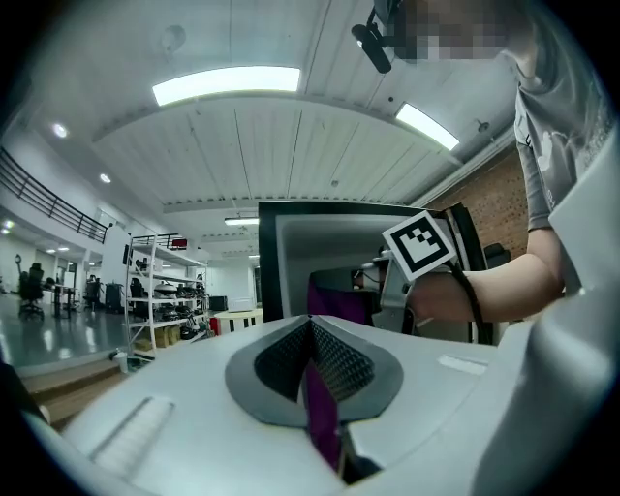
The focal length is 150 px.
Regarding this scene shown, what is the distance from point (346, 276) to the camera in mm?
187

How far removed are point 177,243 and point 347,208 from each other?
16.614 ft

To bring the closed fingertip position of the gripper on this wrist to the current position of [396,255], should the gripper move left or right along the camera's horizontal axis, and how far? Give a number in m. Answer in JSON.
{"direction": "right", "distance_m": 0.088}

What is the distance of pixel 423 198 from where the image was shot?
2.702 m

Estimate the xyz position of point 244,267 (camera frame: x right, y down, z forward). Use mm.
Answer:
(-1786, 620, 3818)

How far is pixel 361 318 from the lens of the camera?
0.198 metres

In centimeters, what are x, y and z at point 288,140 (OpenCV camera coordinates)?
(-27.3, -135.6, 164.9)

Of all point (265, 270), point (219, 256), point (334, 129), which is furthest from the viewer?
point (219, 256)

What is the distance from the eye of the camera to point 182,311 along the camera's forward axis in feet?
7.203

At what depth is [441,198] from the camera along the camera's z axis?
2541 mm

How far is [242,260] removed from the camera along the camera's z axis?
12.677ft

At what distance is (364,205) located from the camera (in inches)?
8.46

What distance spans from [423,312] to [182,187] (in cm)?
317.7

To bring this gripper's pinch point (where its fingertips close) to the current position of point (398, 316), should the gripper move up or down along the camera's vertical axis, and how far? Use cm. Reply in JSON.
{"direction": "down", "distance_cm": 2.9}

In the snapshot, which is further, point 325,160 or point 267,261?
point 325,160

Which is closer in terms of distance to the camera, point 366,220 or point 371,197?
point 366,220

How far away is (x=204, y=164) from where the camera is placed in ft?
5.571

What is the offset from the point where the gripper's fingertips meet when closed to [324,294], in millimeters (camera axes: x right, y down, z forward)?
(14, 21, 102)

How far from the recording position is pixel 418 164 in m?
2.135

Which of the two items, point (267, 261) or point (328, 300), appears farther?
point (328, 300)

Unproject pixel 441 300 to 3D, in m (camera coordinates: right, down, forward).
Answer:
(0.152, 0.064, 0.129)

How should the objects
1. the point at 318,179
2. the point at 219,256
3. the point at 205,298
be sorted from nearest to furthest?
the point at 318,179
the point at 205,298
the point at 219,256

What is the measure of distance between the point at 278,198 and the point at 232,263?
7.531 feet

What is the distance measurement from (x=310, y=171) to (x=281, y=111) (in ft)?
3.597

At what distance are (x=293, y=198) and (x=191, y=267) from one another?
3086 mm

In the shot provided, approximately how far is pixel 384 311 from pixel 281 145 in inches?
84.55

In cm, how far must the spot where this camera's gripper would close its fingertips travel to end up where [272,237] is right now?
10.1
